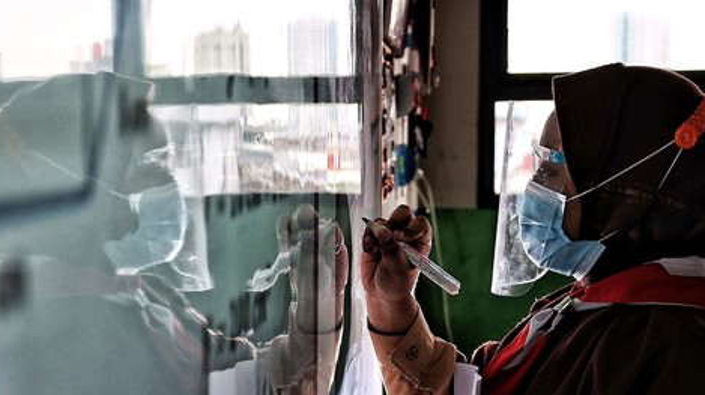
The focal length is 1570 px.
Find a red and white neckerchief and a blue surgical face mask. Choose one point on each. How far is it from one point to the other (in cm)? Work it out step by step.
Red and white neckerchief: at (603, 296), depth ≈ 154.1 cm
Blue surgical face mask: at (552, 235), depth ≈ 159.0 cm
Difference in the image plane ≈ 7.7 cm
Depth difference = 159.0 - 154.1 = 4.9 cm
Straight-line distance = √(difference in the image plane² + depth difference²) = √(7.7² + 4.9²) = 9.1 cm
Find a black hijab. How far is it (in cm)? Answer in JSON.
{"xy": [689, 191], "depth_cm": 149.4}
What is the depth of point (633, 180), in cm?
151.7
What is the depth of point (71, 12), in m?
0.842
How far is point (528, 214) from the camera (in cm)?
161.3
